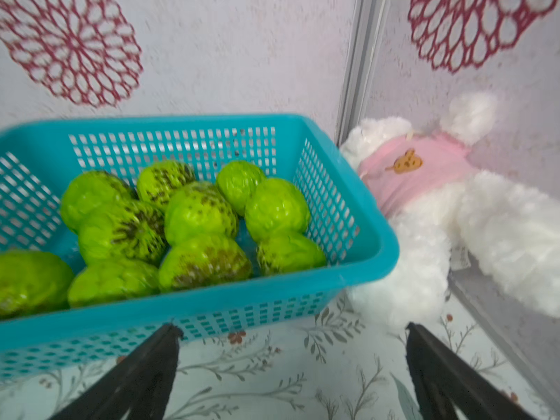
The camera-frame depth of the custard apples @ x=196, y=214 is 23 cm.
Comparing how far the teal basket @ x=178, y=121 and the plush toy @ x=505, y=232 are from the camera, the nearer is the plush toy.
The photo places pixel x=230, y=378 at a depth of 20 cm.
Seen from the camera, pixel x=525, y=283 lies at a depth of 15 cm.
